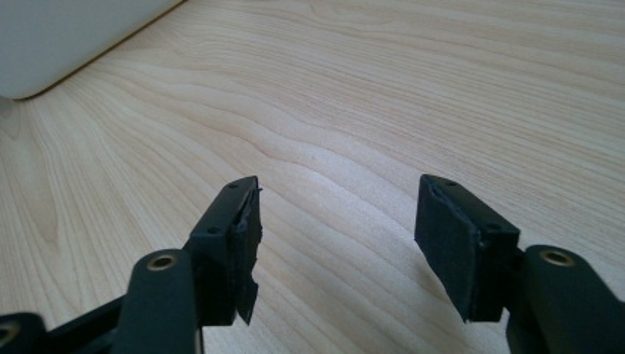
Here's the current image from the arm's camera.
Measured from the camera, point (507, 73) is 16 centimeters away.
The camera depth at point (557, 28) is 17 centimeters.
Of point (434, 179) and point (397, 27), the one farther from the camera is point (397, 27).
The camera is separated from point (569, 286) by 5 centimeters.
Along the camera's viewing axis, point (77, 96) is 27 centimeters out.
The range from the camera to point (345, 164) is 15 centimeters.
